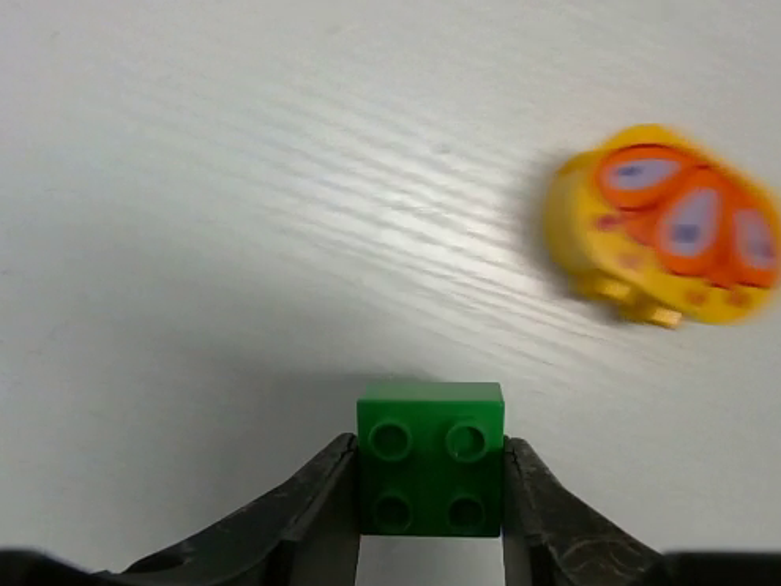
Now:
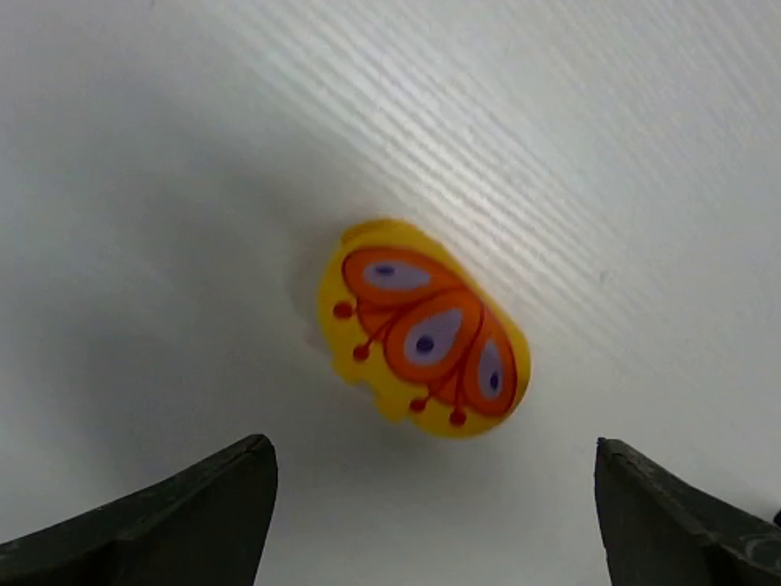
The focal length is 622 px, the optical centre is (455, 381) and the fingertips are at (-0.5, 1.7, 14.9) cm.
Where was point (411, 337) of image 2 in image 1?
[674, 230]
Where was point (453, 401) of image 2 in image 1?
[732, 283]
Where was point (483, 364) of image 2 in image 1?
[745, 236]
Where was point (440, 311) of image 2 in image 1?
[693, 196]
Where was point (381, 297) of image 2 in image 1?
[638, 199]
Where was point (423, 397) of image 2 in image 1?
[704, 288]
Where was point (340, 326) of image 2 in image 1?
[609, 241]
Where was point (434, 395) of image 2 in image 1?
[713, 283]
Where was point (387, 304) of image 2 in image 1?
[645, 203]
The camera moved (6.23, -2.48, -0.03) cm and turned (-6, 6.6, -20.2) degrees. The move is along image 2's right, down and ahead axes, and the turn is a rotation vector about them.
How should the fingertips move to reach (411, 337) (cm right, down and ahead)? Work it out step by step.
In image 1: (674, 230)
Lens distortion: small
Without the rotation = (674, 230) rotated by (6, -6.6, 20.2) degrees = (651, 240)
Shift in x = 651 - 411 = 240 px
Pixels from centre = 651 - 455 = 196 px
Depth = (focal length * move right - pixels from centre * move ahead) / shift = (622 * 6.23 - 196 * (-0.03)) / 240 = (3875.06 - (-5.88)) / 240 = 3880.94 / 240 = 16.2 cm
Right of the camera = (x - centre x) * depth / focal length = (411 - 455) * 16.2 / 622 = -1.1 cm
Down from the camera = (y - centre y) * depth / focal length = (337 - 381) * 16.2 / 622 = -1.1 cm
From the fingertips = (right, down, depth) - fingertips = (-1.1, -1.1, 16.2) - (-0.5, 1.7, 14.9) = (-0.6, -2.8, 1.3) cm
If I closed now, would that point be between the fingertips? no
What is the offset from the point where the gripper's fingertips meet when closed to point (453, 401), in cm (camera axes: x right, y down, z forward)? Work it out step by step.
In image 1: (732, 283)
Lens distortion: small
Without the rotation = (732, 283) rotated by (6, -6.6, 20.2) degrees = (681, 310)
Shift in x = 681 - 453 = 228 px
Pixels from centre = 681 - 455 = 226 px
Depth = (focal length * move right - pixels from centre * move ahead) / shift = (622 * 6.23 - 226 * (-0.03)) / 228 = (3875.06 - (-6.78)) / 228 = 3881.84 / 228 = 17.0 cm
Right of the camera = (x - centre x) * depth / focal length = (453 - 455) * 17.0 / 622 = -0.1 cm
Down from the camera = (y - centre y) * depth / focal length = (401 - 381) * 17.0 / 622 = 0.5 cm
From the fingertips = (right, down, depth) - fingertips = (-0.1, 0.5, 17.0) - (-0.5, 1.7, 14.9) = (0.4, -1.2, 2.1) cm
If I closed now, would that point be between the fingertips? no
